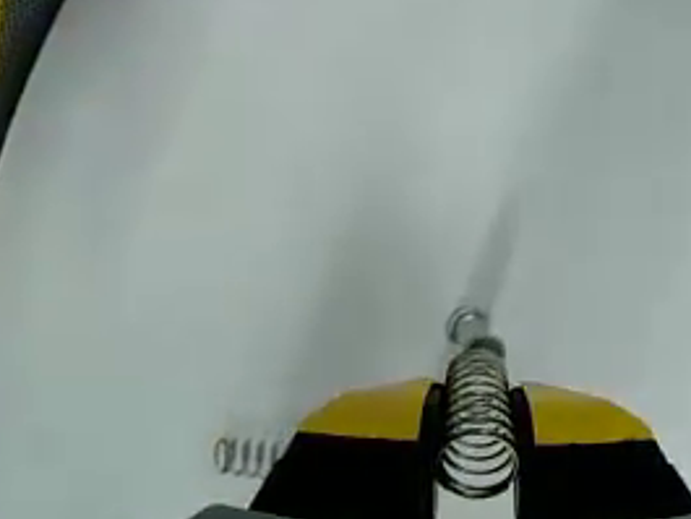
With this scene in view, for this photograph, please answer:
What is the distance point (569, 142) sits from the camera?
211 millimetres

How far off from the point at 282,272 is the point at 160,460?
109 millimetres

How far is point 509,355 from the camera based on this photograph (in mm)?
214

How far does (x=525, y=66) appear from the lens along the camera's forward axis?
0.213 meters

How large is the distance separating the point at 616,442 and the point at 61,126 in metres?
0.262

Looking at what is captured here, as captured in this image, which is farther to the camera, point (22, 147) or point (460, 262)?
point (22, 147)

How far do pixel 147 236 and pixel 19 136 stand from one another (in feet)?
0.316

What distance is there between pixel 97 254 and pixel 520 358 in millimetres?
190

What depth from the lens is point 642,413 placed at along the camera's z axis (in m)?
0.208

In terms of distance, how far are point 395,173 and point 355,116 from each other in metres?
0.029

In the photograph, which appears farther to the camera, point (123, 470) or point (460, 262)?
point (123, 470)

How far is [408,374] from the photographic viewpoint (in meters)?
0.221

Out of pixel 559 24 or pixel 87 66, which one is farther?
pixel 87 66

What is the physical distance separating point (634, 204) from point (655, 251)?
2.2 cm

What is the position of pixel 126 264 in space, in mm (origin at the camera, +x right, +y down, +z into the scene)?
(-99, 6, 237)

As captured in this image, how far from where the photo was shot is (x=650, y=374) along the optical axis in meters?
0.207

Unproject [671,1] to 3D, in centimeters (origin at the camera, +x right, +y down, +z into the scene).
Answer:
(14.9, -11.7, 20.2)

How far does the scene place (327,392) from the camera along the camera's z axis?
0.739 ft

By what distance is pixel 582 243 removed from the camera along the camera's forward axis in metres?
0.211

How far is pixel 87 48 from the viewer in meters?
0.242

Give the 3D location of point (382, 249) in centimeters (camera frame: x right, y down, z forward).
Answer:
(1.5, -0.4, 22.1)
